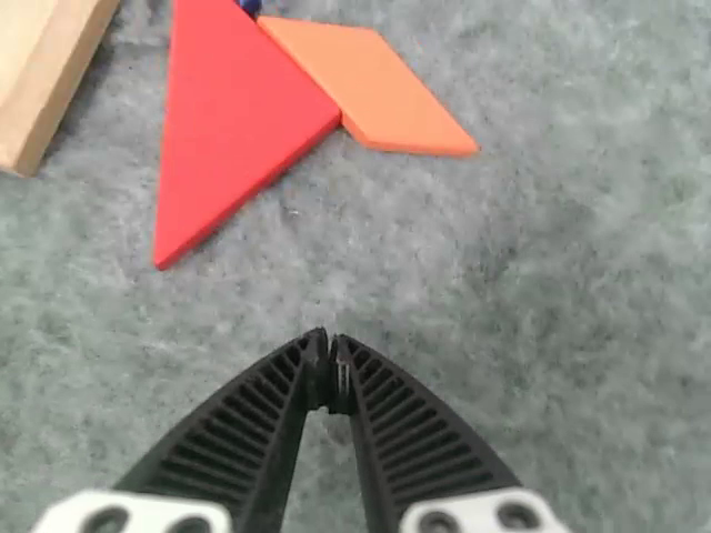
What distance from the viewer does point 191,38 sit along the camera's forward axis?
0.143 m

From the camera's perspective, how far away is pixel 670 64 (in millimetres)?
177

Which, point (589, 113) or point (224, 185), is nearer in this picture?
point (224, 185)

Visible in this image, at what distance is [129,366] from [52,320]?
24 mm

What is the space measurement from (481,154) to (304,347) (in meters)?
0.085

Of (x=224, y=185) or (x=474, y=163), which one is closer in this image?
(x=224, y=185)

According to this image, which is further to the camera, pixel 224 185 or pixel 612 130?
pixel 612 130

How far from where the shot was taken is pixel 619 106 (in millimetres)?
171

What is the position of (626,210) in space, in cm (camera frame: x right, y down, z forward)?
(8.5, -1.9, 16.5)

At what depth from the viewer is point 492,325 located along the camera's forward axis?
0.153m

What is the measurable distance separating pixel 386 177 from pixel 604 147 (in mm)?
75

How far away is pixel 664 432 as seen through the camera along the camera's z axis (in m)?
0.155

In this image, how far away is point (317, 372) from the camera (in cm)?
11.5

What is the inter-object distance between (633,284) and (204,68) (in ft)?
0.480

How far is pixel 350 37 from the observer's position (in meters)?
0.152

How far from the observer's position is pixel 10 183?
0.139m

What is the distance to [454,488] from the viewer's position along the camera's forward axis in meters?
0.081

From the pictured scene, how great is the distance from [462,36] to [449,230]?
0.218ft

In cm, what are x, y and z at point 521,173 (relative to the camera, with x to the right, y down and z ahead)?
(5.0, -3.0, 16.3)

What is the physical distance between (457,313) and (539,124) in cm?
6.9

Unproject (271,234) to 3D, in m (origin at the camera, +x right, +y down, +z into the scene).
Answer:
(-0.028, -0.010, 0.147)
